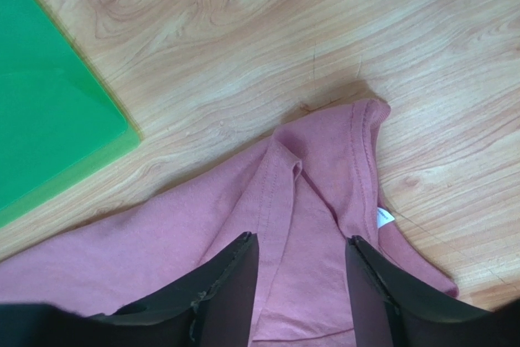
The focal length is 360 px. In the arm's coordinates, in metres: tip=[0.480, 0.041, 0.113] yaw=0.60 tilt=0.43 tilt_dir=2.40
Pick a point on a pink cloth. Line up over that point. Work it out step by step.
Pink cloth: at (291, 191)
Where the gripper would land: (315, 161)
Error right in the image ~ -0.016 m
Error up in the image ~ -0.020 m
Image right, in the arm's axes = (cos(yaw), sin(yaw)) = (cos(0.60), sin(0.60)) = (0.825, 0.565)
Image up, in the arm's axes = (-sin(yaw), cos(yaw)) = (-0.565, 0.825)
Move = error right * image right + error up * image up = -0.016 * (0.825, 0.565) + (-0.020) * (-0.565, 0.825) = (-0.002, -0.026) m
Goal = tip + move = (0.480, 0.041) + (-0.002, -0.026) = (0.478, 0.015) m
Length of the move = sqrt((-0.002)**2 + (-0.026)**2) = 0.026 m
Lined up to begin with (within 0.02 m)? 0.026 >= 0.02, so no
